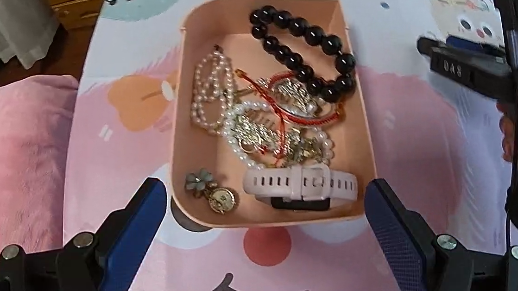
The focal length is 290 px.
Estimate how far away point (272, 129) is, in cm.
20.8
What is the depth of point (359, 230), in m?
0.191
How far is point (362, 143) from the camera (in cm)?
18.4
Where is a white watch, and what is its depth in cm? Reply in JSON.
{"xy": [298, 186], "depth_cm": 15.2}
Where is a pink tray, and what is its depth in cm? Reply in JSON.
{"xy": [218, 21], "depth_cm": 24.3}
